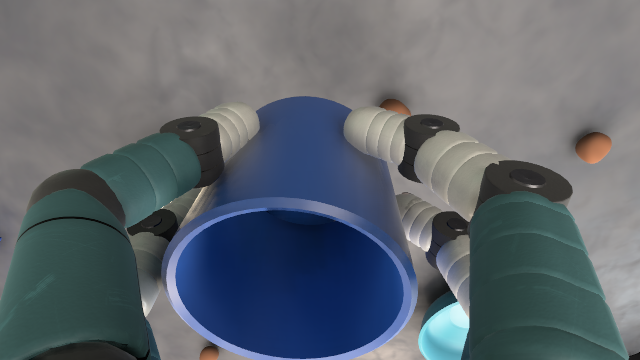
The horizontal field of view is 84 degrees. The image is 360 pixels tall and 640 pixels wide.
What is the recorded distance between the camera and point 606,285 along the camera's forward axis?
0.346 meters

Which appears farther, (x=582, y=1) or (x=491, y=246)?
(x=582, y=1)

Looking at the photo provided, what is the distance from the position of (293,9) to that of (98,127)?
175 millimetres

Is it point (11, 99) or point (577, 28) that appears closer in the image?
point (577, 28)

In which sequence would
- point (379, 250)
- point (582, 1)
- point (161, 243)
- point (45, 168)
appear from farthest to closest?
point (45, 168) → point (582, 1) → point (379, 250) → point (161, 243)

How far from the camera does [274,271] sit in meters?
0.155

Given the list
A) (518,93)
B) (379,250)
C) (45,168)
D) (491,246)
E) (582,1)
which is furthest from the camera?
(45,168)

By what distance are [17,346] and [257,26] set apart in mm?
223

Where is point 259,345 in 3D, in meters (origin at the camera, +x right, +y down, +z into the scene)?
(-0.022, 0.059, 0.128)

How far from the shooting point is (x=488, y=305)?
54 mm

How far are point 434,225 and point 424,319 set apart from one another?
0.255m

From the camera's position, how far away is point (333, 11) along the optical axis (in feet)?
0.737

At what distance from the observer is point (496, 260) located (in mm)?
60

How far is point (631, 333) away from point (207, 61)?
1.643 feet

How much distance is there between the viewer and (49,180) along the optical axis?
76 mm

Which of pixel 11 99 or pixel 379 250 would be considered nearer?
pixel 379 250

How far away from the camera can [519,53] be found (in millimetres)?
234

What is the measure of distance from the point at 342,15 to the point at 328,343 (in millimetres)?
191

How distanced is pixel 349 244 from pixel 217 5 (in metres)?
0.172

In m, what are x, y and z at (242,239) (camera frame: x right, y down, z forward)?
(-0.034, 0.026, 0.155)

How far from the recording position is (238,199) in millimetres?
88

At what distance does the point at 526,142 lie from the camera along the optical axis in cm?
26.8

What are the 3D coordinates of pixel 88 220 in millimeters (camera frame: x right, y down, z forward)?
(-42, 7, 65)
